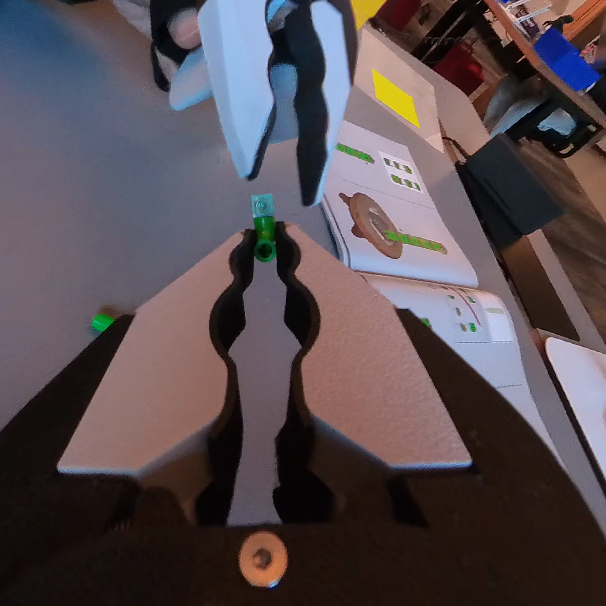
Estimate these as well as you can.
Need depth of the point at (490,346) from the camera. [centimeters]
36.0 centimeters
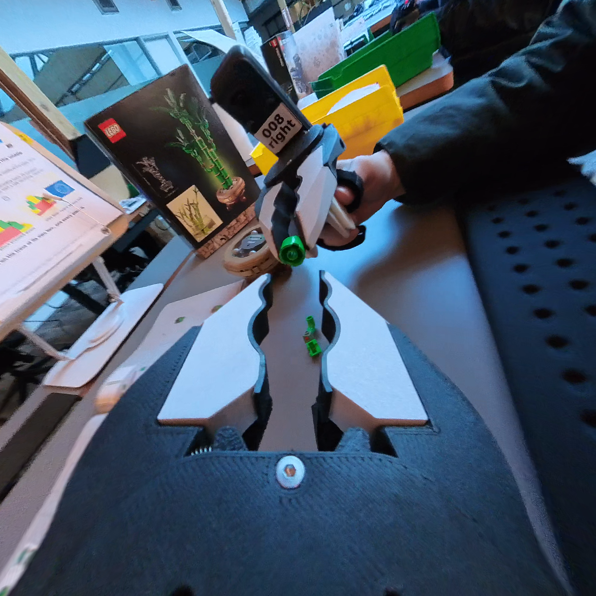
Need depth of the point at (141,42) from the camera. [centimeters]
467.3 centimeters
